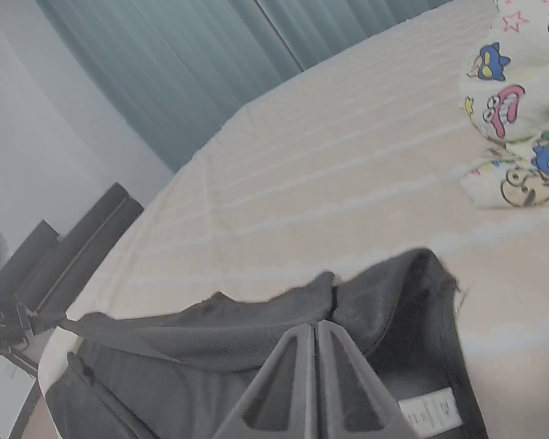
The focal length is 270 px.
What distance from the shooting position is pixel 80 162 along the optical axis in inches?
77.47

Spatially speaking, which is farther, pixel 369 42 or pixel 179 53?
pixel 179 53

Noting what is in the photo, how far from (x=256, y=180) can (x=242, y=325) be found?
303mm

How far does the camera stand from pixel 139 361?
296 mm

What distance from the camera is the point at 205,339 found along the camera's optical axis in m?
0.22

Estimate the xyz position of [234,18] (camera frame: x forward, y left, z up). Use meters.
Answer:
(1.304, 0.263, 1.154)

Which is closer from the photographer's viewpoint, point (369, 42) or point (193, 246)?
point (193, 246)

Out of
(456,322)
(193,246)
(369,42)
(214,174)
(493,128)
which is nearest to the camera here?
(456,322)

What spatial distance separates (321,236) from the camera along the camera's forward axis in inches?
10.58

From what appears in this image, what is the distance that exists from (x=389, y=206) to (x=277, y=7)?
1474 mm

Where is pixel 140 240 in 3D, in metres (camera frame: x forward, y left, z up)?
(0.689, 0.358, -0.060)

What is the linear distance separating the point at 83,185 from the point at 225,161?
1.95 meters

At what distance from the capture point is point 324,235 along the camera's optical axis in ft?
0.87

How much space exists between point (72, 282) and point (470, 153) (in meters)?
2.23

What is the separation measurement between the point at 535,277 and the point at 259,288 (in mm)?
233

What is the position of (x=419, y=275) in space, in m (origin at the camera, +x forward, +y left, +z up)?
(0.155, -0.091, -0.037)

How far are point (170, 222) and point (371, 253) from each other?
52.5 cm

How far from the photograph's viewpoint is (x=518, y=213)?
0.471 ft

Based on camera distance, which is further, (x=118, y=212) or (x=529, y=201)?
(x=118, y=212)

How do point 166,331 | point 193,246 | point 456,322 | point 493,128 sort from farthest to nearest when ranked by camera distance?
point 193,246, point 166,331, point 493,128, point 456,322

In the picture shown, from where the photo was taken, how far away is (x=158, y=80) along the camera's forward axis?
1.79m

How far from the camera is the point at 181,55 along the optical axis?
1589 mm

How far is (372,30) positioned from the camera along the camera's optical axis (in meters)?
1.11
